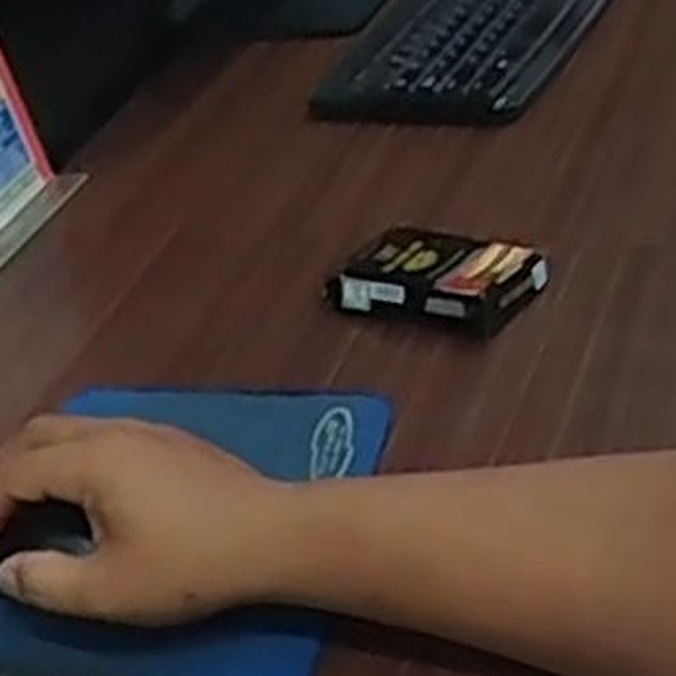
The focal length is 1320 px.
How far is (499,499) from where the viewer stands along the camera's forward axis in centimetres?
48.0

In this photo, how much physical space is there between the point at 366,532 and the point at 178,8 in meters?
0.612

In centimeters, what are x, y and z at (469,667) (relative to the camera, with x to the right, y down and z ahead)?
(5.0, 12.4, 49.7)

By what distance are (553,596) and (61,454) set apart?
0.202 m

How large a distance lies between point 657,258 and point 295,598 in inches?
11.64

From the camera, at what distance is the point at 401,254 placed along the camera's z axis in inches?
28.41

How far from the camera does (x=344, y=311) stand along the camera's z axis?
71.2 cm

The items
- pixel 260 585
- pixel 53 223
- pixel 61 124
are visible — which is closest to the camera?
pixel 260 585

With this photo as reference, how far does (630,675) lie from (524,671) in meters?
0.044

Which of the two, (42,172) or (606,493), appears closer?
(606,493)

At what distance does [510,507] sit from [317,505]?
7.5 cm

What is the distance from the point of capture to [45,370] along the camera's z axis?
849mm

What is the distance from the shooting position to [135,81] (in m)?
1.143

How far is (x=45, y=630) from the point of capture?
1.765ft

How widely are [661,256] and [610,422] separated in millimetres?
110

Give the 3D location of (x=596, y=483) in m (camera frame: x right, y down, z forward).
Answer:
(0.092, 0.052, 0.475)

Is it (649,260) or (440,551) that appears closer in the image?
(440,551)

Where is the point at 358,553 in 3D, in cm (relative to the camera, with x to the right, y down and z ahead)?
(0.8, 7.9, 48.4)

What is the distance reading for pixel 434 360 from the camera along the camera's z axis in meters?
0.691

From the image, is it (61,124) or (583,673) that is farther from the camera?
(61,124)

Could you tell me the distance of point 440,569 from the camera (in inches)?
18.59

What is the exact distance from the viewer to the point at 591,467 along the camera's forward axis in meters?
0.485

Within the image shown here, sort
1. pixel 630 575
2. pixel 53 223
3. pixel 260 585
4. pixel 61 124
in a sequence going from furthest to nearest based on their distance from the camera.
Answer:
pixel 61 124, pixel 53 223, pixel 260 585, pixel 630 575
